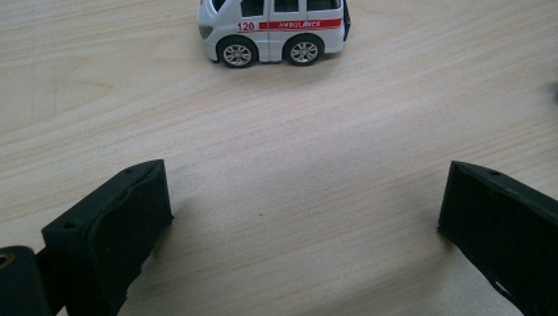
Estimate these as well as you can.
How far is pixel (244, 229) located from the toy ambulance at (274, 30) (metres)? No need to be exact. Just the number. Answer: 0.08
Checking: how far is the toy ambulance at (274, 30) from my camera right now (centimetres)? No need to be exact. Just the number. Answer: 11
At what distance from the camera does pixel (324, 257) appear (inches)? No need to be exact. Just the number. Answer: 4
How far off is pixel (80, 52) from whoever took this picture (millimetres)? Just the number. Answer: 133
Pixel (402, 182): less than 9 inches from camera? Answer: yes
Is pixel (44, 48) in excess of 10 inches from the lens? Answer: no
